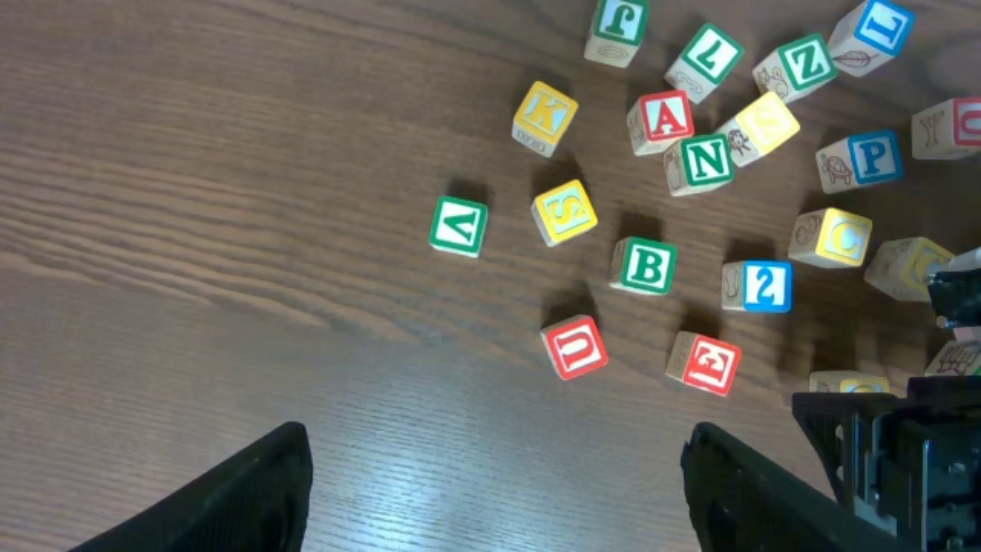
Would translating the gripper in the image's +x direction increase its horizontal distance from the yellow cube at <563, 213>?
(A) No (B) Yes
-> A
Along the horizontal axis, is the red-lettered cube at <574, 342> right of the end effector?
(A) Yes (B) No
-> A
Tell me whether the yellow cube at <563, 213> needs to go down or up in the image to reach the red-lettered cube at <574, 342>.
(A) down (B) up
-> A
